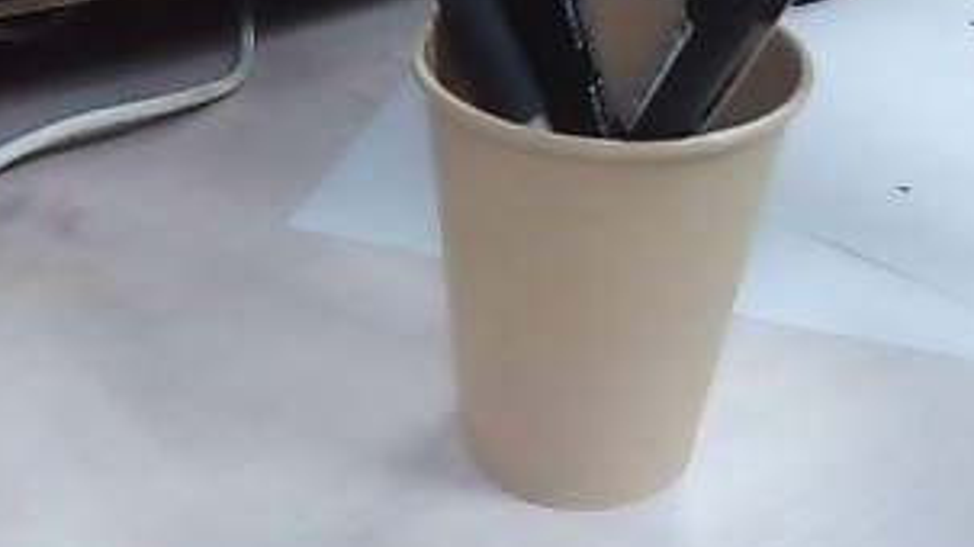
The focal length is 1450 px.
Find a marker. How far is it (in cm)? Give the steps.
Location: (734, 8)
Edge pixels: (682, 20), (748, 59)
Size in the image = sqrt((748 - 682)^2 + (59 - 20)^2) = 77 px
Actual size ≈ 1.3 cm
Depth = focal length * actual size / size in the image = 1450 * 1.3 / 77 = 24.5 cm
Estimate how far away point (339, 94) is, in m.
0.464
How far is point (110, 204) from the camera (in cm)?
40.8
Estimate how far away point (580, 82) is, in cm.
27.4
